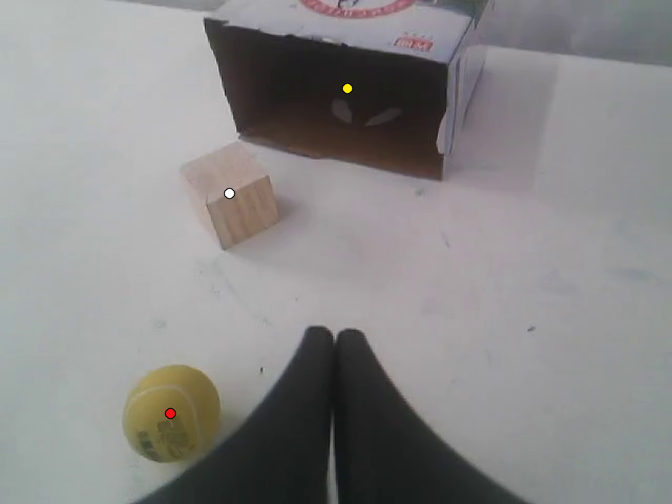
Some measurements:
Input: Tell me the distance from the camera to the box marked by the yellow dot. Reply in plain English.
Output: Somewhere near 630 mm.
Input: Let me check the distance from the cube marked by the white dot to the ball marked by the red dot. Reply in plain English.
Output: ~183 mm
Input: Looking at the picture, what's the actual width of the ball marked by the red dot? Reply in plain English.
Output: I'd put it at 58 mm.
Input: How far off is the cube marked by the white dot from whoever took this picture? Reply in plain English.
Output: Somewhere near 428 mm.
